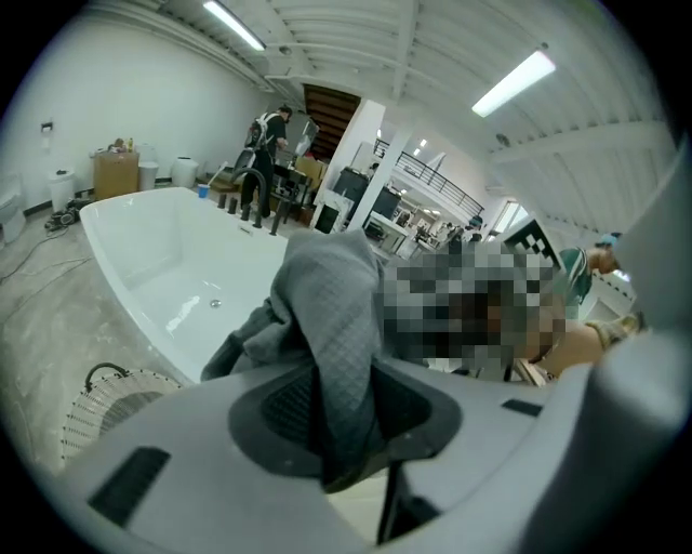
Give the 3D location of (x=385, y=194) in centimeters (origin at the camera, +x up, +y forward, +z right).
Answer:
(153.5, 280.0, 80.0)

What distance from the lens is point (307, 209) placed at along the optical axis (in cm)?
288.2

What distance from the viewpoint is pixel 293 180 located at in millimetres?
2310

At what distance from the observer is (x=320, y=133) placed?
331.1 cm

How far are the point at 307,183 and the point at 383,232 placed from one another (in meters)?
1.620

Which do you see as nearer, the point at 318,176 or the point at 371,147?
the point at 318,176

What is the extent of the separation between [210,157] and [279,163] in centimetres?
185.8

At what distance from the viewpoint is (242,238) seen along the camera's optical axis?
2.616ft

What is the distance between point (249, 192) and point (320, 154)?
9.184ft

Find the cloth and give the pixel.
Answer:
(336, 326)

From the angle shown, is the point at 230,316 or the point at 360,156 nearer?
the point at 230,316

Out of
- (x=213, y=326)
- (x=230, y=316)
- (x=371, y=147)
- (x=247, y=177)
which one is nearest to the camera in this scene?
(x=213, y=326)

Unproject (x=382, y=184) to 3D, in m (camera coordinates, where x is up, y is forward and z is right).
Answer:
(1.533, 2.466, 0.661)

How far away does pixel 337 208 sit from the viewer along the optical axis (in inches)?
92.15

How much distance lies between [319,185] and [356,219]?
0.968 m

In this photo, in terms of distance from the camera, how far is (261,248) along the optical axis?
0.806m

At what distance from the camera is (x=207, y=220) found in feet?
2.560

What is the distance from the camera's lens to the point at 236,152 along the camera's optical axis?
10.052 ft
